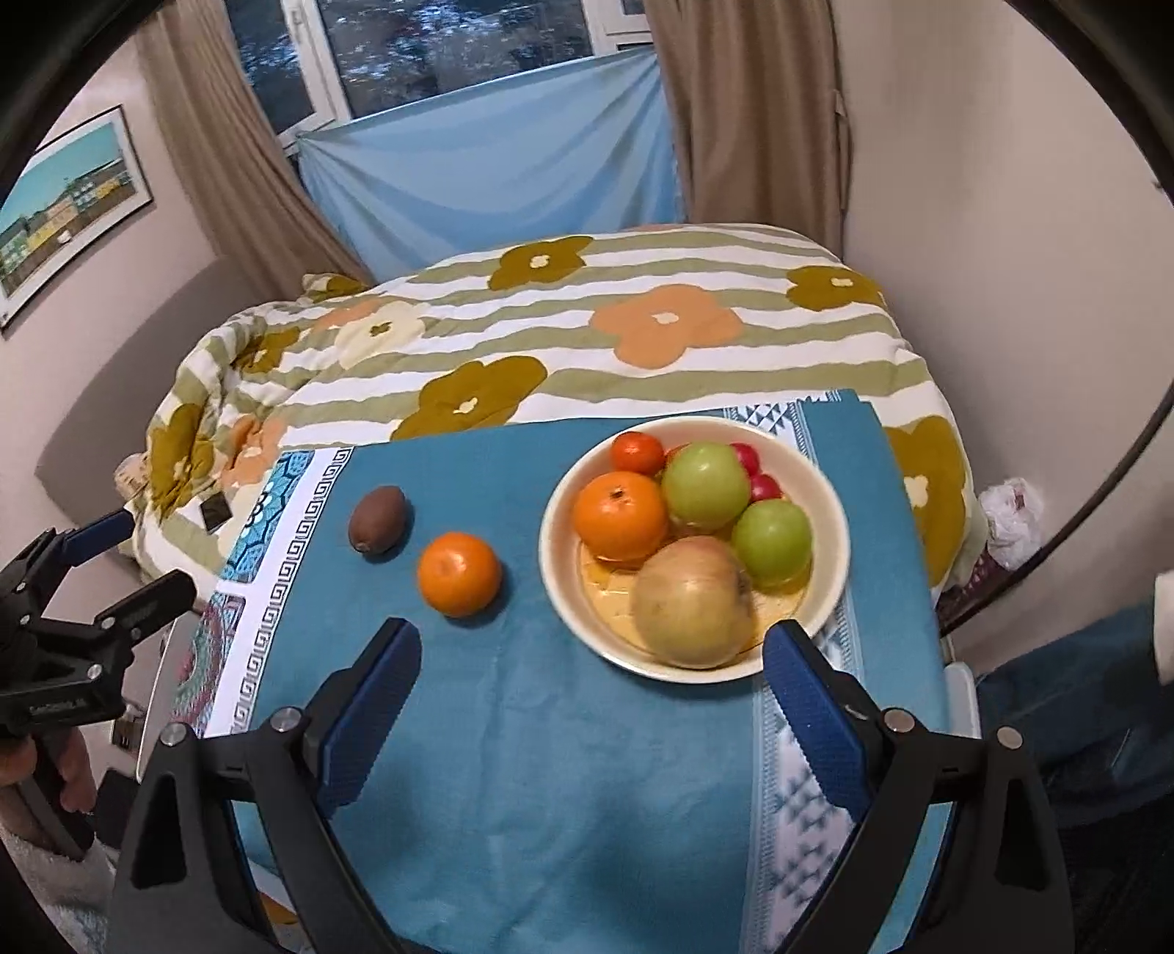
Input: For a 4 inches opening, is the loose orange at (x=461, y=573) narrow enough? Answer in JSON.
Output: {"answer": true}
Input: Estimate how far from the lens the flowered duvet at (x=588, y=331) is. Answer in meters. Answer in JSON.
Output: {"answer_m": 0.815}
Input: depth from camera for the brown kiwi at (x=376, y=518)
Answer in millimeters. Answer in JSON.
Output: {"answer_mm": 335}
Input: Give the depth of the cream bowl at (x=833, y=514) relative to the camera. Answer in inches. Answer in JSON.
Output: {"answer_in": 10.3}
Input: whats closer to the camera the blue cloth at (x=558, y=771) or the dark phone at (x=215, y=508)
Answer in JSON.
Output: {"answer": "blue cloth"}
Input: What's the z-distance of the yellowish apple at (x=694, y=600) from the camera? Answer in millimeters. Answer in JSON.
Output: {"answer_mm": 206}
